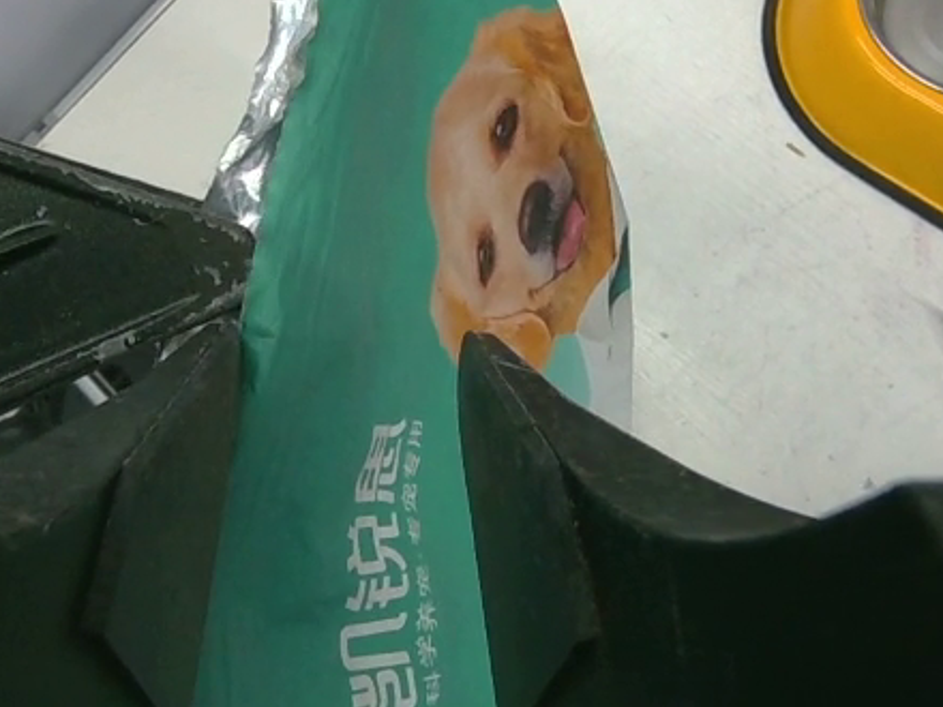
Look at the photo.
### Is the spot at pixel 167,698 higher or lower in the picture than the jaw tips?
lower

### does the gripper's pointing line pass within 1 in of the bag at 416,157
yes

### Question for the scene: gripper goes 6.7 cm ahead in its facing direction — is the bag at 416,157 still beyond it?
no

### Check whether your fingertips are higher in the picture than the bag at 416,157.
no

